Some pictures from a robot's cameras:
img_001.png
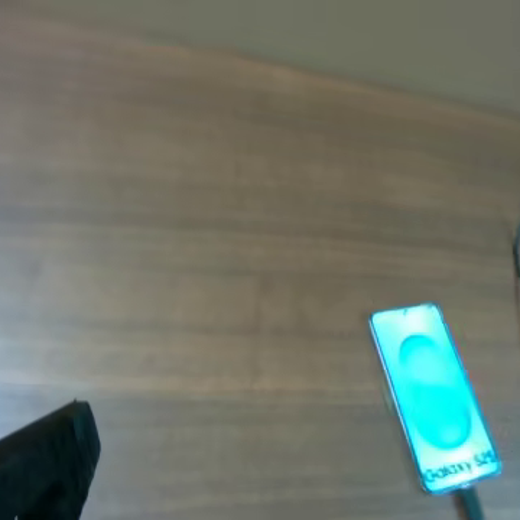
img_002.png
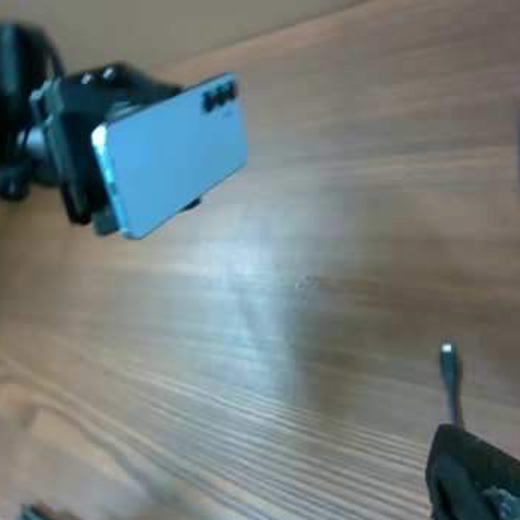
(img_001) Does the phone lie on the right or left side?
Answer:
Right
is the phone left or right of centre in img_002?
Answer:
Left
